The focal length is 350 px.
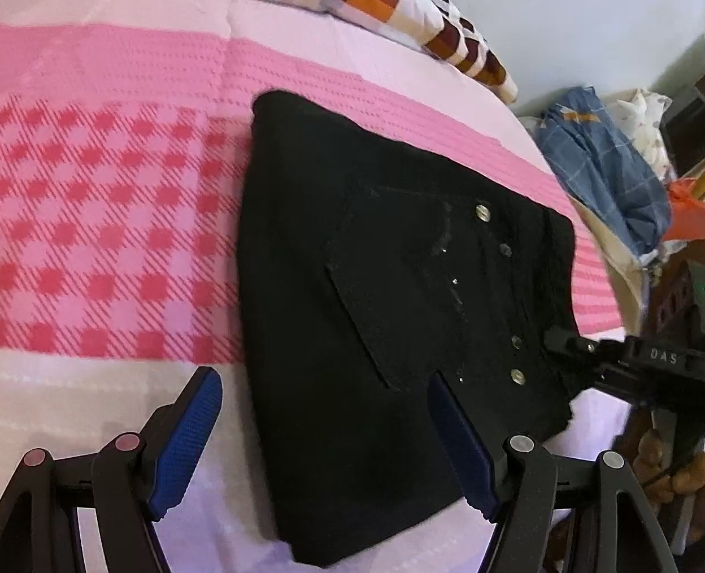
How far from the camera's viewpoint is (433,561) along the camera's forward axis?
141 millimetres

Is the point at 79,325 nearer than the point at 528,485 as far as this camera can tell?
No

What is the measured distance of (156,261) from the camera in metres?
0.14

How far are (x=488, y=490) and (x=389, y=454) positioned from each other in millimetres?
72

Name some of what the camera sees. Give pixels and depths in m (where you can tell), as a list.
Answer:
- pink checked bedspread [39, 214]: 0.115 m
- blue garment [604, 169]: 0.688 m
- orange bag [695, 214]

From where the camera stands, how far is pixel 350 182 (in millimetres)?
177

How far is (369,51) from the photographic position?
0.38m

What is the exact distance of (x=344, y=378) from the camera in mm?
139

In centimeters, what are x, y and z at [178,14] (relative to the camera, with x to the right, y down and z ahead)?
(-16.5, -27.0, 23.4)

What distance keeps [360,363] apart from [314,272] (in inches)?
1.74

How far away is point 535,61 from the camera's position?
0.66m

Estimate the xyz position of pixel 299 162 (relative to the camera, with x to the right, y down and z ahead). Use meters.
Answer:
(-0.026, -0.062, 0.165)

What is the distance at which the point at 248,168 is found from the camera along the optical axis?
0.557 ft

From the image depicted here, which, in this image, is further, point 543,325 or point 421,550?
point 543,325

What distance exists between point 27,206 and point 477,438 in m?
0.21

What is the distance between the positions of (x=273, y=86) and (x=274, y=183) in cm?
14.2

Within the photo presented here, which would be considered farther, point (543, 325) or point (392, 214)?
point (543, 325)

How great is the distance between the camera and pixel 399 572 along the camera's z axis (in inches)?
5.13
